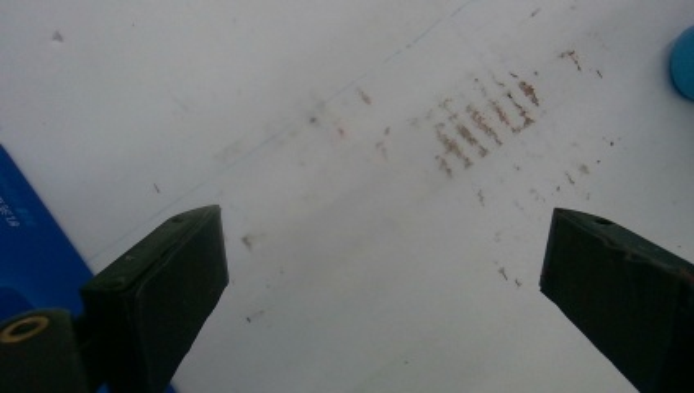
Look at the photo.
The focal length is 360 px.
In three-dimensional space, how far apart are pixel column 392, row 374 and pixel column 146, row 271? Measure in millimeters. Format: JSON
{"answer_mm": 168}
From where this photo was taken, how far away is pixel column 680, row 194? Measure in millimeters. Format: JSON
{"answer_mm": 205}
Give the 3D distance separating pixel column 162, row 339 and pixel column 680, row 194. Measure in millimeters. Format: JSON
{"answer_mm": 269}
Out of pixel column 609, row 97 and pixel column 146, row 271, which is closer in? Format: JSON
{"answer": "pixel column 146, row 271"}
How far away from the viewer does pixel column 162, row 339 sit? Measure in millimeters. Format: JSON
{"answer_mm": 66}
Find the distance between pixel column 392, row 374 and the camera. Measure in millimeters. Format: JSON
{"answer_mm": 196}
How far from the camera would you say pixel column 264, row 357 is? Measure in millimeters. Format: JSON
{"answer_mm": 193}
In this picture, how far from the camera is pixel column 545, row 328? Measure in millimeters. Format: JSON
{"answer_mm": 200}
